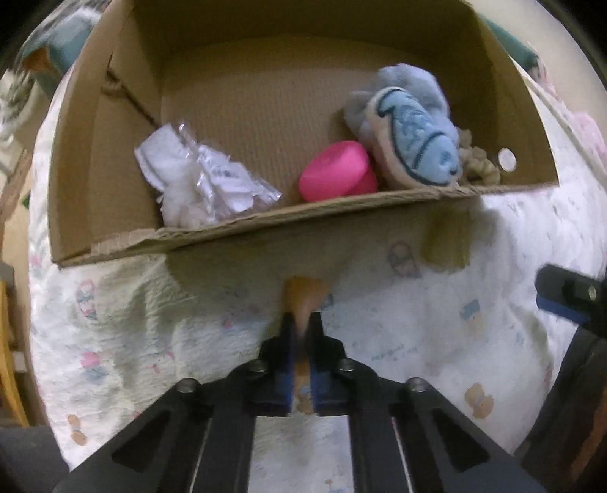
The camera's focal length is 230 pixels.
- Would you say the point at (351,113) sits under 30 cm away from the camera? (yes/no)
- Yes.
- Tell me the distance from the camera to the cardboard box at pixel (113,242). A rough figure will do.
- 5 cm.
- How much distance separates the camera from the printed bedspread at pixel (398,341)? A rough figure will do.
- 13 cm.
